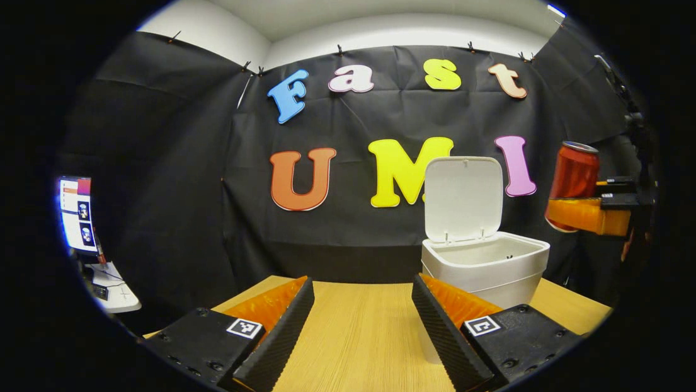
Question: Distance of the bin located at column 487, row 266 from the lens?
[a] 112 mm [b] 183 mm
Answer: b

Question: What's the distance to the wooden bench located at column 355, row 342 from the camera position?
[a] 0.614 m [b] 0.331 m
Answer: b

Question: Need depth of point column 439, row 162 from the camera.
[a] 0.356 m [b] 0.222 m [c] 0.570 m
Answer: a

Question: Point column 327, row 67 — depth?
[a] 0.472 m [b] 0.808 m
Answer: b

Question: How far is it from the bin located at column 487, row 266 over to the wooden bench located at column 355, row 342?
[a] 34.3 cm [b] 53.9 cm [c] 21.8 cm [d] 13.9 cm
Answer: a

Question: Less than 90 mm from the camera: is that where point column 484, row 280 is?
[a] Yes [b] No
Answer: b

